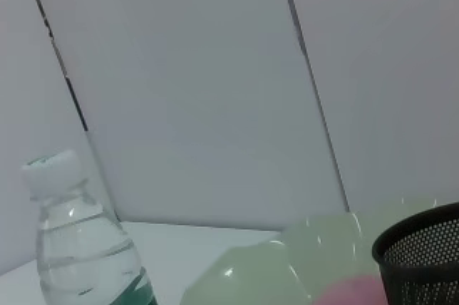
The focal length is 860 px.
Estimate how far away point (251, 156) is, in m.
0.825
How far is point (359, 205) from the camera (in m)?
0.745
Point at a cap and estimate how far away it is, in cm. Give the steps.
Position in the image: (50, 174)
Edge pixels: (24, 184), (80, 165)
Apparent size = sqrt((80 - 24)**2 + (184 - 165)**2) = 59 px
Physical size ~ 3.2 cm
Distance = focal length * physical size / apparent size = 860 * 3.2 / 59 = 46.6 cm
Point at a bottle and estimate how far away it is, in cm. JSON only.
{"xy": [94, 281], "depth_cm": 48.3}
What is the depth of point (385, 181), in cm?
70.9
